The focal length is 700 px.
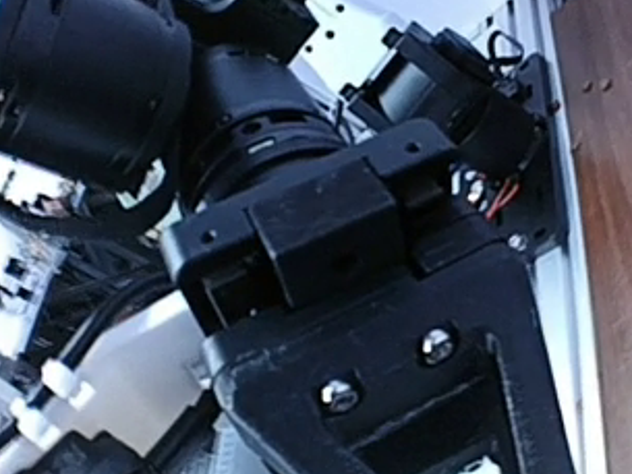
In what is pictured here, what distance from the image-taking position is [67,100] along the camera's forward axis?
17.2cm

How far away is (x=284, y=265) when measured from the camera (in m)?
0.13

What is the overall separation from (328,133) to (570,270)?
0.29m

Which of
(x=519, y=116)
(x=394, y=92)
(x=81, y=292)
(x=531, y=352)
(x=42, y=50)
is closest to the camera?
(x=531, y=352)

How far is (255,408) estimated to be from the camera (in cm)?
12.8

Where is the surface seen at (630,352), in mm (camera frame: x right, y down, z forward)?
(174, 68, 363)

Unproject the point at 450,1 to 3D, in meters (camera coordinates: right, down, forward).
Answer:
(0.133, -0.238, 0.673)

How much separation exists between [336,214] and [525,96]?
44.7 centimetres

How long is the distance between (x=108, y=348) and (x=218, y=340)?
0.03 metres

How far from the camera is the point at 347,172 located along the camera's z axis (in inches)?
5.54

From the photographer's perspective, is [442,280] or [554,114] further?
[554,114]

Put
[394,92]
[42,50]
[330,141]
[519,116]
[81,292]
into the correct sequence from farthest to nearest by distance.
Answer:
[81,292]
[519,116]
[394,92]
[330,141]
[42,50]

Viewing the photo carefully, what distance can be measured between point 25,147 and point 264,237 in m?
0.08

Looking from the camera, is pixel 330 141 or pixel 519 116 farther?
pixel 519 116

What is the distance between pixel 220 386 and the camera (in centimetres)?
13.2

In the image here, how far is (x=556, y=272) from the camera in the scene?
443 millimetres

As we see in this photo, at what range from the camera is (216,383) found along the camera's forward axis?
0.441 ft

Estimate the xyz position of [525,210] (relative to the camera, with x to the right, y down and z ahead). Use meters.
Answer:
(0.148, -0.018, 0.483)

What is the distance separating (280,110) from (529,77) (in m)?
0.41

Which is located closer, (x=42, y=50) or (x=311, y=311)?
(x=311, y=311)

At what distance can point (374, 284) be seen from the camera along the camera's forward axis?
14.1 centimetres

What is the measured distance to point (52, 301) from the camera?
11.271 ft

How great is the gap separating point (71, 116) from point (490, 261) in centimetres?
11.1
